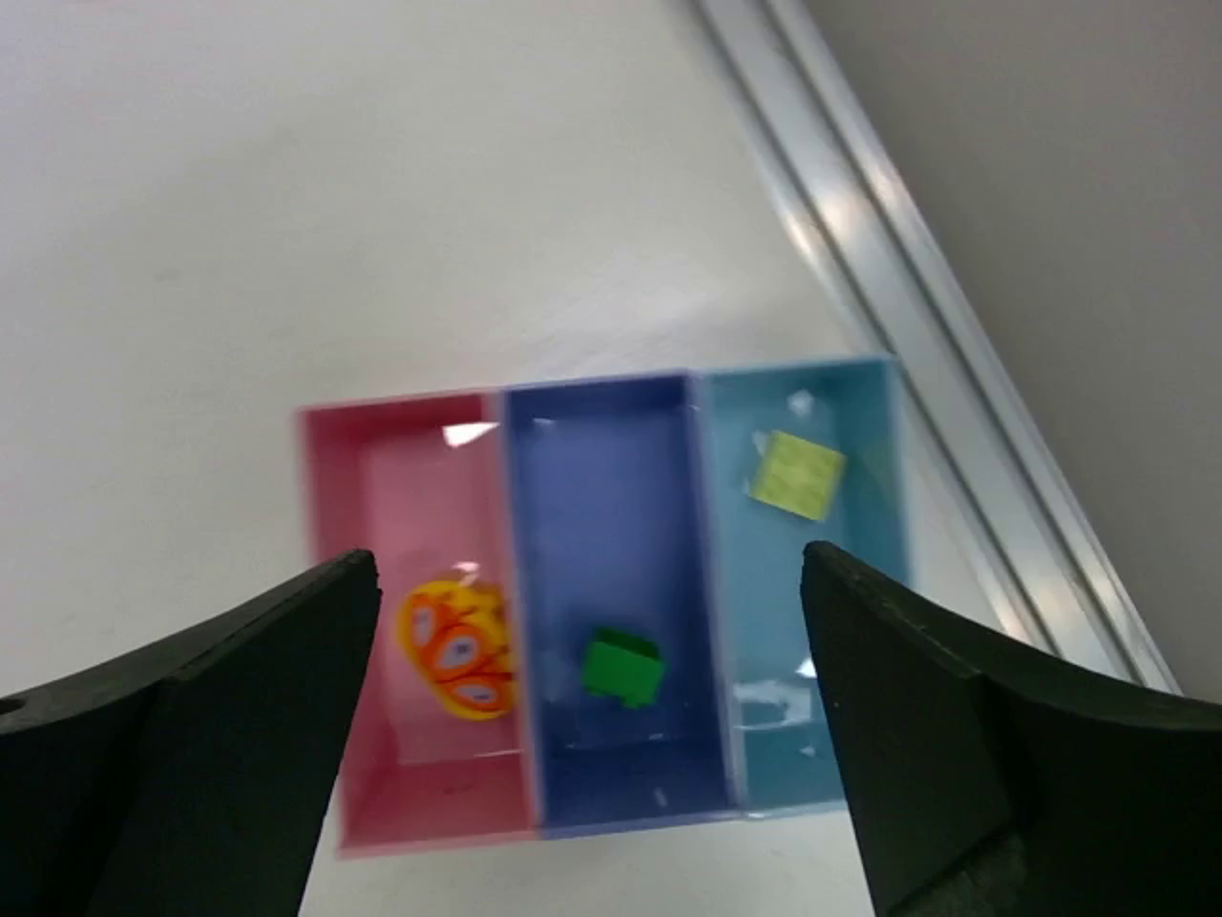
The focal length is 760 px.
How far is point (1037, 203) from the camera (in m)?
0.313
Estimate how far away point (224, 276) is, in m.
0.347
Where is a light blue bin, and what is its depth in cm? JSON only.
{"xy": [842, 405], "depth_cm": 33.4}
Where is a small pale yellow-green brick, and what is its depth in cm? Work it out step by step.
Pixel: (799, 472)
Edges: (762, 463), (834, 488)
Size in pixels = √((834 - 762)² + (488 - 463)²) = 76 px
Real size ≈ 3.3 cm
Distance from the camera = focal length × real size / size in pixels = 760 × 3.3 / 76 = 33.0 cm
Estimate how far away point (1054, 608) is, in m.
0.369
